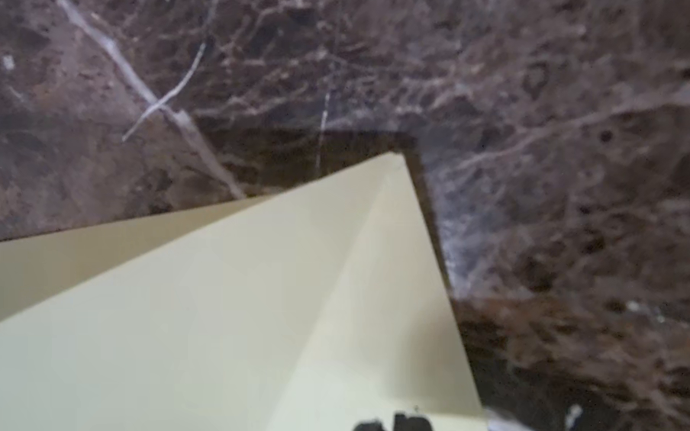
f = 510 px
Query: What's the distance from my viewpoint to pixel (324, 313)? Report lengths in meters.
Result: 0.107 metres
Query: What's the distance from my viewpoint to pixel (530, 251)? Report lengths in meters.
Result: 0.089 metres
Query: What's the distance from my viewpoint to pixel (670, 280)? Report lengths in meters.
Result: 0.079 metres
